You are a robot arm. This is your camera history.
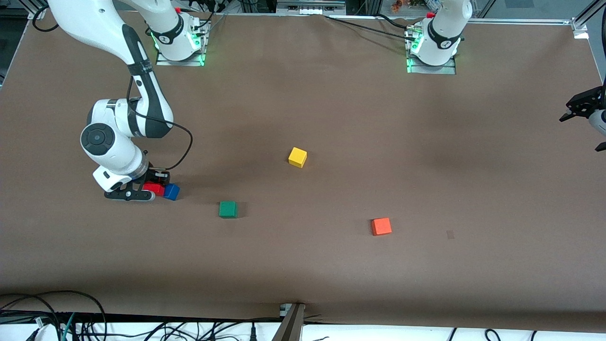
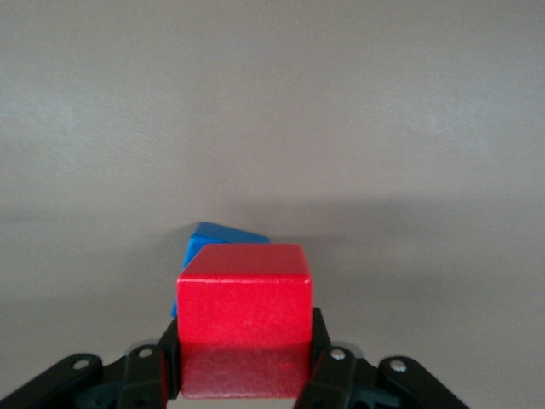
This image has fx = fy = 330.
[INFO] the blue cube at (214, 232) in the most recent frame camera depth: 0.206 m
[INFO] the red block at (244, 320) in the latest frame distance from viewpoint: 0.126 m
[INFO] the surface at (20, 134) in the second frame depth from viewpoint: 0.204 m
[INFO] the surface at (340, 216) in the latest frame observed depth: 0.232 m
